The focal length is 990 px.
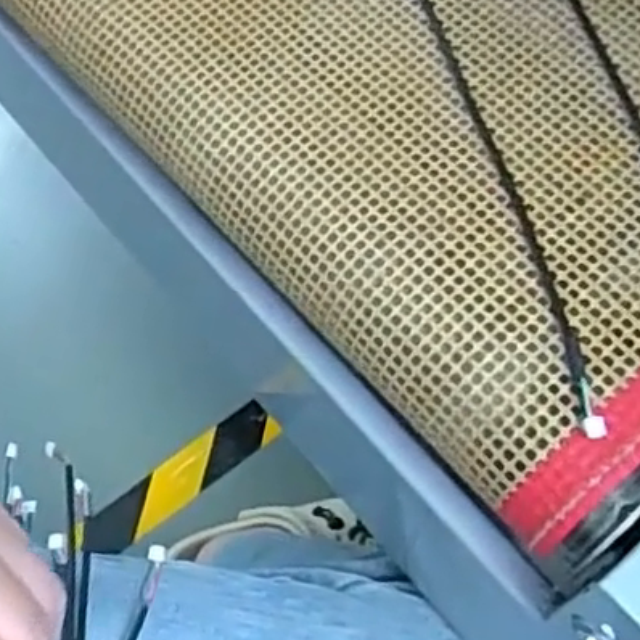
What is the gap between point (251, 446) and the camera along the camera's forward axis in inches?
37.93

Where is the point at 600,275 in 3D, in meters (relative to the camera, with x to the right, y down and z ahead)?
(0.101, -0.017, 0.374)

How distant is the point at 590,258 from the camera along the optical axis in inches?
14.87

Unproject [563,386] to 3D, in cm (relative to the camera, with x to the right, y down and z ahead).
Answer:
(8.2, 2.2, 35.4)

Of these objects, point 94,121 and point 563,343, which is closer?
point 563,343

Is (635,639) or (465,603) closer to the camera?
(635,639)

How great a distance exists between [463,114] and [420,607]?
9.33 inches

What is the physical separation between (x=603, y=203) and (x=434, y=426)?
0.355 ft

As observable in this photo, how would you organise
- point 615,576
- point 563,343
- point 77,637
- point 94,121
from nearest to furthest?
point 615,576 < point 563,343 < point 77,637 < point 94,121

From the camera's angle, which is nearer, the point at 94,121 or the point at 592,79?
the point at 592,79

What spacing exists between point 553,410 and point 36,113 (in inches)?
13.71

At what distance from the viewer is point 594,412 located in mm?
350

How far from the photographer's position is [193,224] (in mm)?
448

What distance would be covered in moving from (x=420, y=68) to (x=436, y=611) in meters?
0.26

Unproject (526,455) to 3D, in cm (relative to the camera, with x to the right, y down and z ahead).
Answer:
(6.9, 4.5, 34.9)

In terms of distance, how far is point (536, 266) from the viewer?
37.5cm

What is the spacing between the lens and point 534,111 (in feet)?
1.33

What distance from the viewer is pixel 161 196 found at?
45.8 cm

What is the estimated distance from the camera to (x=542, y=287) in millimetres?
371

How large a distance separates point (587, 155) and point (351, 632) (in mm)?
232

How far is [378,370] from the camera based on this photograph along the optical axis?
0.38 m

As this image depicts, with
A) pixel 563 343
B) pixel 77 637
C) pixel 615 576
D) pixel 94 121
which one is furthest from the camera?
pixel 94 121

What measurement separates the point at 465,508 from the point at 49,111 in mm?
307
